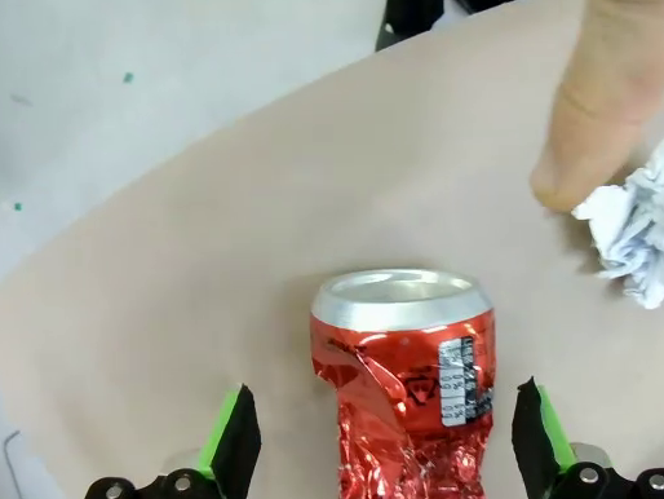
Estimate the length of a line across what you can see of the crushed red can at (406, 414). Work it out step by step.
True size ≈ 4.2 cm
Endpoints: (339, 414), (491, 414)
Size in pixels = 491 - 339 = 152 px
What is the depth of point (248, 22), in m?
0.903
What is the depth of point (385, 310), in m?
0.112
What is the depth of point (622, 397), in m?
0.176
